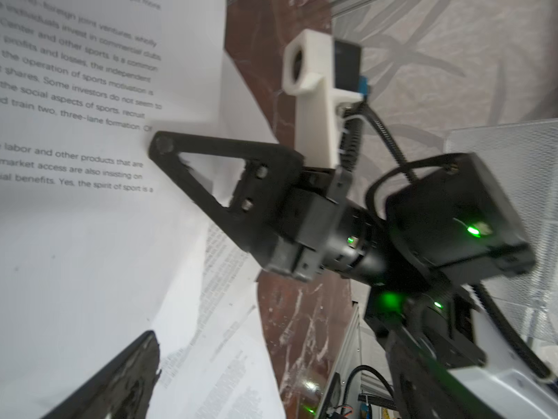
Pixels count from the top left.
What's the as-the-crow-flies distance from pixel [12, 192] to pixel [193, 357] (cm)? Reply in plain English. Pixel [12, 192] and pixel [193, 357] sit about 17.1 cm from each other.
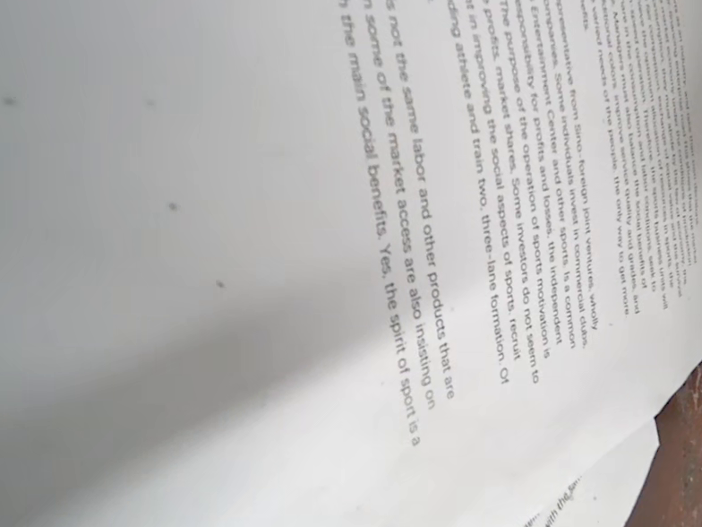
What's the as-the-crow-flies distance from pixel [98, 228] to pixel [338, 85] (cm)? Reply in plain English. Pixel [98, 228] and pixel [338, 85] sit about 5.3 cm from each other.
